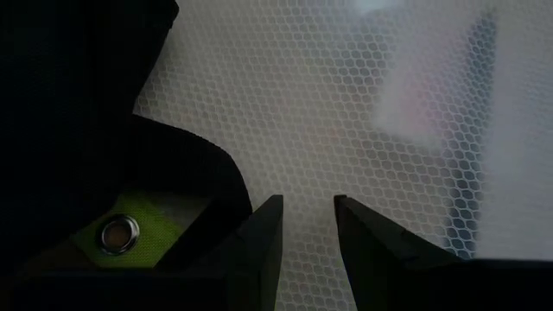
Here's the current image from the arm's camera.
The metal eyelet at pixel (118, 232) is positioned to the gripper's left.
The up/down offset of the metal eyelet at pixel (118, 232) from the tool axis, in the tool frame, is 0.8 centimeters down.
